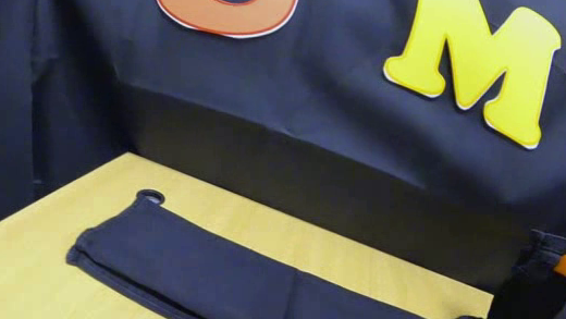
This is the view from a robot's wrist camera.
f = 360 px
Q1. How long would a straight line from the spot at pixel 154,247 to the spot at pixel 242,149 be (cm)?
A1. 28.8

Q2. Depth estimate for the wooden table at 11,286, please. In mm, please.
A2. 279

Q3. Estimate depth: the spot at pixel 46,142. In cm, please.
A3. 69.5

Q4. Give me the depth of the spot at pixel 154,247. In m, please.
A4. 0.440

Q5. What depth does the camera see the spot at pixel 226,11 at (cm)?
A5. 56.2

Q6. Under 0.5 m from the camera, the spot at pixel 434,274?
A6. No

